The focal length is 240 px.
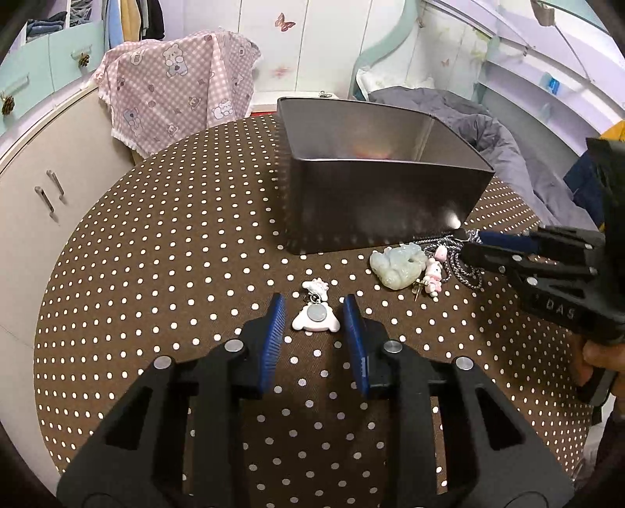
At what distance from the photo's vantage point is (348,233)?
144 mm

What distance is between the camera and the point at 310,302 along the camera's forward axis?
0.420 ft

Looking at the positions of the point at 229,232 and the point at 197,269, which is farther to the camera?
the point at 229,232

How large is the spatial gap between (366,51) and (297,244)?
1.66 metres

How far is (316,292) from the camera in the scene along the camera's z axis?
12.8 cm

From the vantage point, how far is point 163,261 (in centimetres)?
13.2

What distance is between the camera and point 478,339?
119 mm

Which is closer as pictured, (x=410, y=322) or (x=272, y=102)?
(x=410, y=322)

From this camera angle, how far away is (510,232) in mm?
194

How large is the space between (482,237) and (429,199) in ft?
0.25

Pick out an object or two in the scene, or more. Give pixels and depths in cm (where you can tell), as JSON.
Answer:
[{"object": "brown polka-dot table", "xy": [156, 274], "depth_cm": 12.6}, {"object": "grey tin box", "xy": [383, 203], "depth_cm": 12.9}, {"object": "grey duvet", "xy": [488, 129], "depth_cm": 74.5}, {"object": "twisted silver-black cord necklace", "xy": [469, 270]}, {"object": "beige cabinet", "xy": [47, 188]}, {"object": "pale jade pendant", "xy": [397, 266], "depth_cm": 14.2}]

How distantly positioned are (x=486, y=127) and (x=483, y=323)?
1050 millimetres

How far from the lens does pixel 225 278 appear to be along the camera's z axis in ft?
0.43

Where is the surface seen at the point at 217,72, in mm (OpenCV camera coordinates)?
(-318, -561, 606)

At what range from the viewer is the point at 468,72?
50.45 inches

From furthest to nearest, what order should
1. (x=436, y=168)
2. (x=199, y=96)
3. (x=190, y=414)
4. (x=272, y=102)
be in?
(x=272, y=102) → (x=199, y=96) → (x=436, y=168) → (x=190, y=414)

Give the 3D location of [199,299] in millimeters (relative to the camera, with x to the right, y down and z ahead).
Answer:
(-64, 32, 121)

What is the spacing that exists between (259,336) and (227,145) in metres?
0.21
